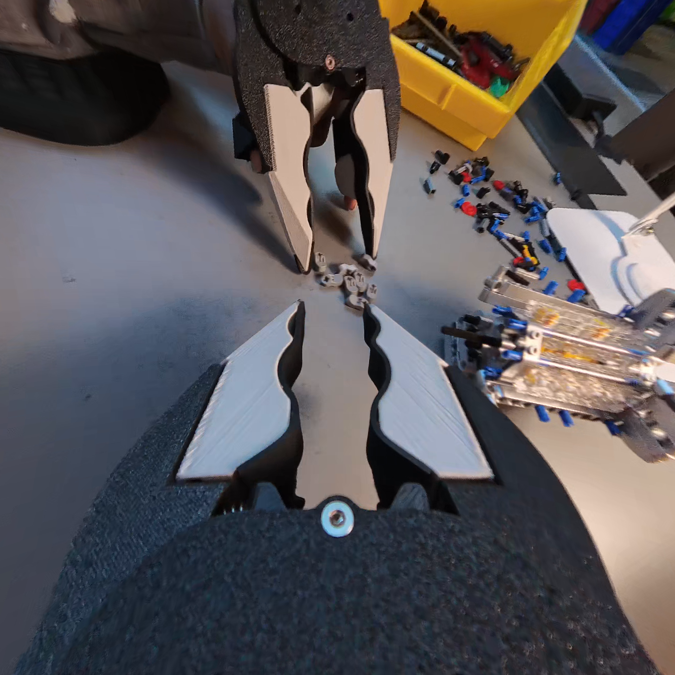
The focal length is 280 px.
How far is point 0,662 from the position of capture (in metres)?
0.10

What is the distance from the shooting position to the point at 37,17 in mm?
182

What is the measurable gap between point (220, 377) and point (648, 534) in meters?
0.29

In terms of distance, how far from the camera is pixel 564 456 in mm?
197

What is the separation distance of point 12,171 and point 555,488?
31.6cm

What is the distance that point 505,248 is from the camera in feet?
0.90

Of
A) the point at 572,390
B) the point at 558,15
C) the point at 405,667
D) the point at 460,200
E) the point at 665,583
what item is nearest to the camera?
the point at 405,667

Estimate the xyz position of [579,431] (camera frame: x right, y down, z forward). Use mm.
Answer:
(178, 69, 208)

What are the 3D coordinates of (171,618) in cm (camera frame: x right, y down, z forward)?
(-2.4, 4.0, 4.1)

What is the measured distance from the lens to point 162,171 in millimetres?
212

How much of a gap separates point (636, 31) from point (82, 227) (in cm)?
561.2

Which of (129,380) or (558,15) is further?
(558,15)

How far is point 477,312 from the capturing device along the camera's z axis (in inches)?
7.71

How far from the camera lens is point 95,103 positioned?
0.651 feet

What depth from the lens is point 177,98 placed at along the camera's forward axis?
0.810 feet

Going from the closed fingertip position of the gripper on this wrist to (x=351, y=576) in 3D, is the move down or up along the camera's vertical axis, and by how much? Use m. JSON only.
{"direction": "down", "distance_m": 0.052}

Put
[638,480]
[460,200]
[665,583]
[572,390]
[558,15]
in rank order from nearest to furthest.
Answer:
1. [572,390]
2. [665,583]
3. [638,480]
4. [460,200]
5. [558,15]

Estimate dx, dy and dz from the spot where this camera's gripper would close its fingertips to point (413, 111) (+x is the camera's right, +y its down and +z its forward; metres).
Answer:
(0.088, -0.244, 0.172)

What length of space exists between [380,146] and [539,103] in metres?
0.44

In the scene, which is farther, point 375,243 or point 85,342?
point 375,243

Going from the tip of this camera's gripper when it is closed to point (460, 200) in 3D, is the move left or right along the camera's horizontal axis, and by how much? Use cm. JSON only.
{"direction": "right", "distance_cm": 12.1}

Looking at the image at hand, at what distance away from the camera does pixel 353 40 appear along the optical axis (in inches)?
6.18

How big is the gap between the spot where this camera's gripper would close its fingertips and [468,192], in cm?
23.0

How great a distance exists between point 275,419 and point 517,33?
0.64m

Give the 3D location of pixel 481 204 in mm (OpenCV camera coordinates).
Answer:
(142, -132, 281)

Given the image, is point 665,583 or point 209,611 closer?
point 209,611

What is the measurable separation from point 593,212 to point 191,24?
16.65 inches
